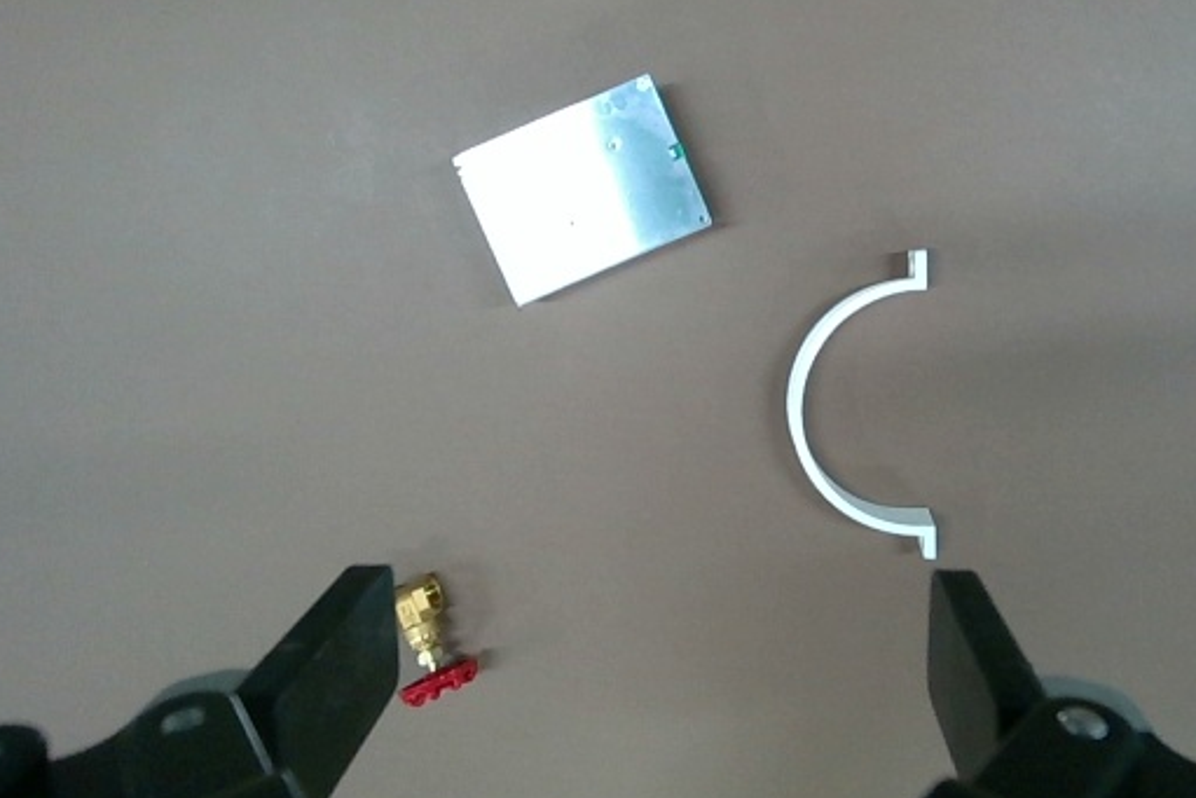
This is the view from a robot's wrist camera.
Question: How wide should I open the fingers to get around the silver metal plate in millimetres? A rough figure will do.
Answer: approx. 131 mm

Question: The silver metal plate — depth in millimetres? A rough figure will do.
Answer: approx. 550 mm

Question: Estimate the true distance between the silver metal plate near (588, 186) and the white curved strip near (902, 523). [millimetres] A rough figure will do.
Answer: approx. 294 mm

